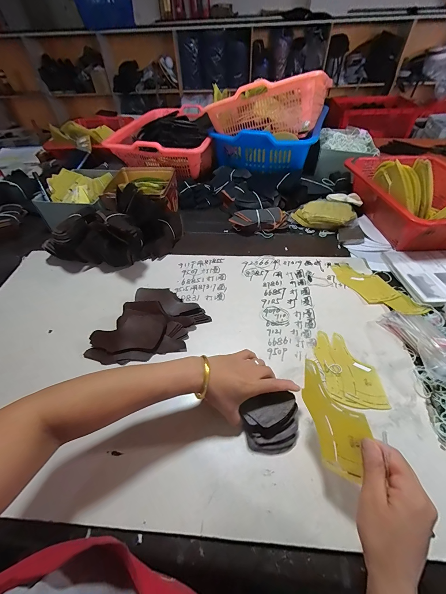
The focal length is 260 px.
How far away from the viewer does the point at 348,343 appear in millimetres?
525

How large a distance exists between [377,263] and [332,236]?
15.3cm

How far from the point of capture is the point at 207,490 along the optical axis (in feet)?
1.224

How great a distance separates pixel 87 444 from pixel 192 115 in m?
1.302

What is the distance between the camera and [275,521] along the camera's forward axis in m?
0.348

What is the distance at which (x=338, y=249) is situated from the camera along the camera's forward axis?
2.413 ft

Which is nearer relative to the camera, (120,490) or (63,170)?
(120,490)

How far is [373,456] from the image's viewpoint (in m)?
0.290

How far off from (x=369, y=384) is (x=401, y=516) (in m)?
0.237

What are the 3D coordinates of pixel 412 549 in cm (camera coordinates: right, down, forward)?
(17.8, 23.7, 24.2)

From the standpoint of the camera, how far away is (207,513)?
14.02 inches

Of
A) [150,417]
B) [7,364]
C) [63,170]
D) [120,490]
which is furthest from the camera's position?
[63,170]

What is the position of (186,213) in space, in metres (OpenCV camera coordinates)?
(-0.127, -0.291, 0.894)

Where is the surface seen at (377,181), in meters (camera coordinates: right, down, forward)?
(0.423, -0.317, 0.706)

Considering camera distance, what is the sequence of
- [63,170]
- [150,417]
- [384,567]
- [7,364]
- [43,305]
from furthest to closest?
[63,170], [43,305], [7,364], [150,417], [384,567]

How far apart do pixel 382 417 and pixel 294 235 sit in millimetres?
538

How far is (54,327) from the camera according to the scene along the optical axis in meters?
0.579

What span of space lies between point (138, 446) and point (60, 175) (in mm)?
874

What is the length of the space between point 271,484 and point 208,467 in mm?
95

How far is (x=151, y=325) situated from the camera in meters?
0.536

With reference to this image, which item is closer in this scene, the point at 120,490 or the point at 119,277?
the point at 120,490

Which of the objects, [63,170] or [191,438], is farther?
[63,170]

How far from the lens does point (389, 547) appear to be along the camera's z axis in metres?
0.242
